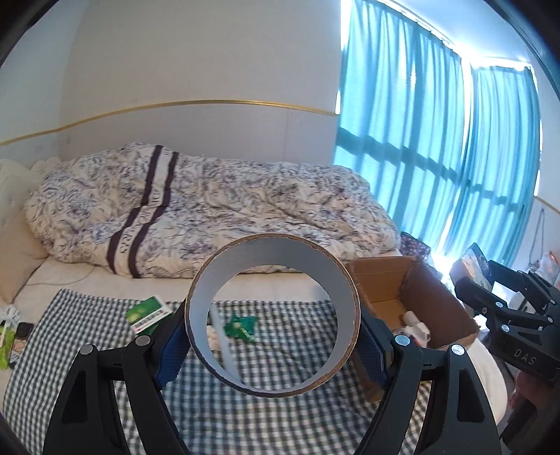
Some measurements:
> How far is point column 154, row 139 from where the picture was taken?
Estimated at 107.9 centimetres.
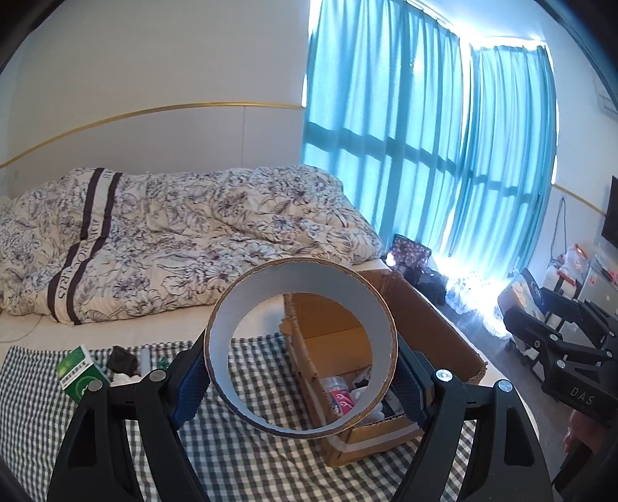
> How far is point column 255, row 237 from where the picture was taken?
Estimated at 68.9 centimetres.
